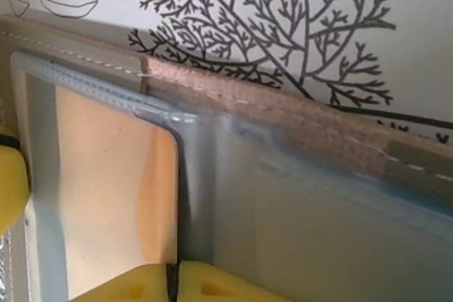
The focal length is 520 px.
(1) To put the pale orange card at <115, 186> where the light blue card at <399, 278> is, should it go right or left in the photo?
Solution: Right
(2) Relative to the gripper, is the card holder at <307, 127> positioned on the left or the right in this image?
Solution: Right
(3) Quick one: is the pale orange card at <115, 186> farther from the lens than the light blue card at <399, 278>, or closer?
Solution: Farther
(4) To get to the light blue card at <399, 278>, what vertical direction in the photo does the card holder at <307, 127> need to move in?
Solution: Down
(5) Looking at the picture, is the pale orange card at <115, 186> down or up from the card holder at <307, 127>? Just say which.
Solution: Down
